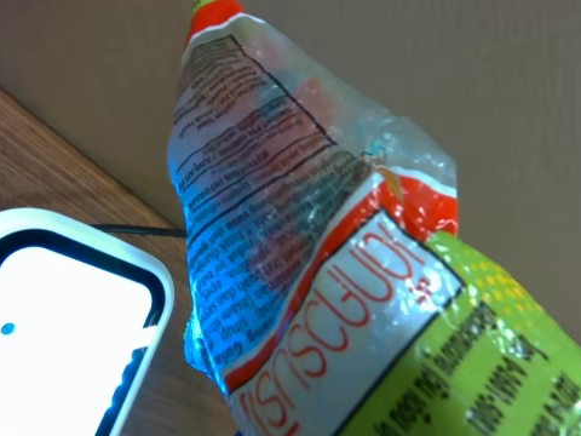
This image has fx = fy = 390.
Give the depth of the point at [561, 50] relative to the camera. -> roughly 16.1 cm
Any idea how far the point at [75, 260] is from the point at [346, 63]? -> roughly 14.7 cm
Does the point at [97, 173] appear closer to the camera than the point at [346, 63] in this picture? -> nope
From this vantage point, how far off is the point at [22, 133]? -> roughly 24.1 cm
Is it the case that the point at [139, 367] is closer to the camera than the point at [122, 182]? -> yep
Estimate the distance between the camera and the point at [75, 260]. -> roughly 16.3 cm
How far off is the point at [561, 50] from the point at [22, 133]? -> roughly 28.7 cm
